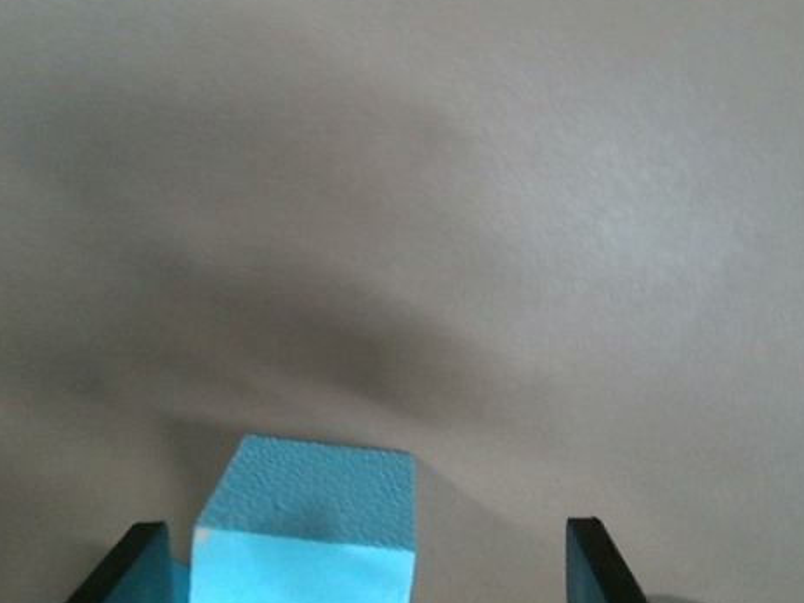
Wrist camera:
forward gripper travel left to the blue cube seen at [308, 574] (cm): 1.4
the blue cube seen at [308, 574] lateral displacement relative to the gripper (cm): 1.8 to the left
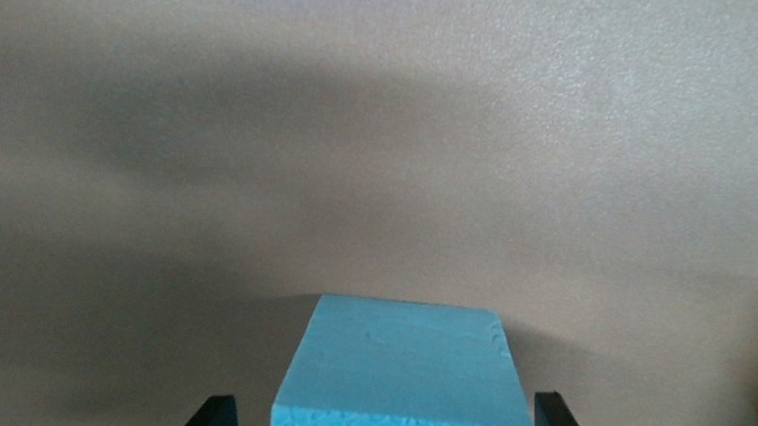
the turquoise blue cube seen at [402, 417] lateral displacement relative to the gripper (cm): 0.6 to the right
